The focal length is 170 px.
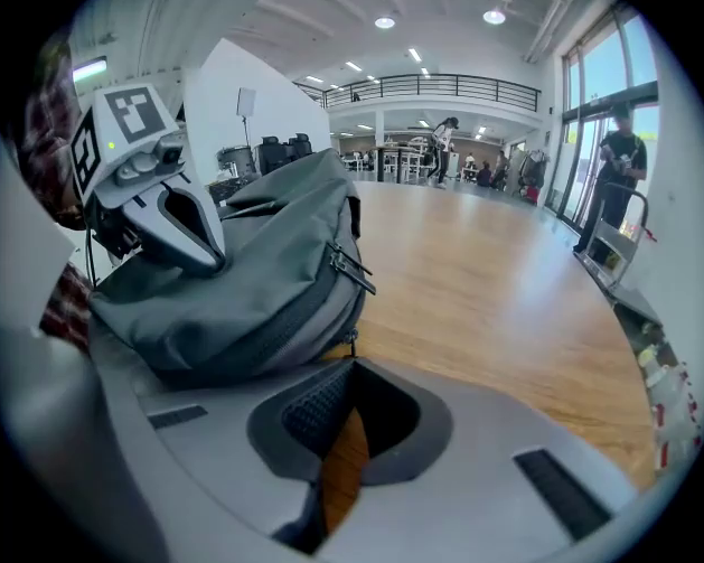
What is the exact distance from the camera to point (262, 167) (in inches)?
98.26

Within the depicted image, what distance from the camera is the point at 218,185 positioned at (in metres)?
1.04

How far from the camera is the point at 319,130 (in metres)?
3.94

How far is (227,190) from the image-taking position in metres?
1.12

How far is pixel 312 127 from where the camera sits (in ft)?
12.04

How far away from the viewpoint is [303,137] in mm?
2681

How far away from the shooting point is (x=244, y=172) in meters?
2.20

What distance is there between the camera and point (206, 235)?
11.4cm
